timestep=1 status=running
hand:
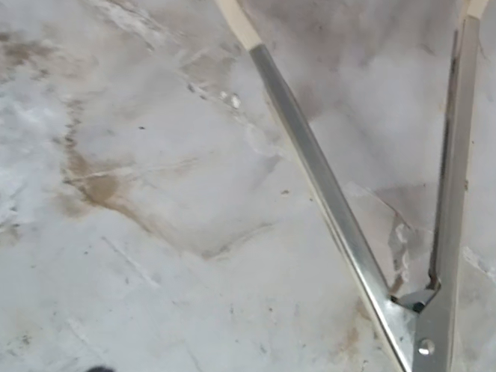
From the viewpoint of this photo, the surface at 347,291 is 9.2 in away.
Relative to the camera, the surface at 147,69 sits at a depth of 8.9 in.
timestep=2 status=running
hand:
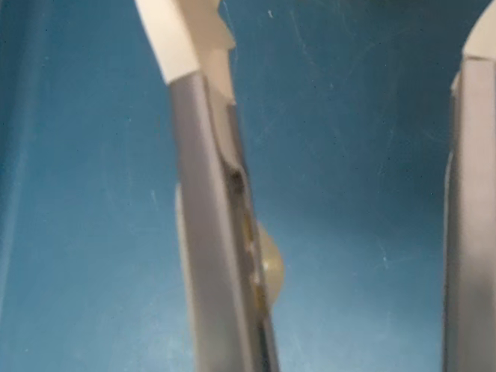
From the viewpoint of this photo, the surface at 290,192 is 6.4 in away.
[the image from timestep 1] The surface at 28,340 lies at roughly 9.3 in from the camera.
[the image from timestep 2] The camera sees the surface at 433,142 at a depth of 5.9 in.
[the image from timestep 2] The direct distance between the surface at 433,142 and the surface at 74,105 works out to 4.5 in.
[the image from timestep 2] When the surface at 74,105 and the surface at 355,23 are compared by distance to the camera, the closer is the surface at 355,23.
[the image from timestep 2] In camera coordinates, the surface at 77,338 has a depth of 7.4 in.
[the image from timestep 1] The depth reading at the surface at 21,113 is 9.0 in.
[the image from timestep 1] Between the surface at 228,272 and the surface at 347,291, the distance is 2.1 in.
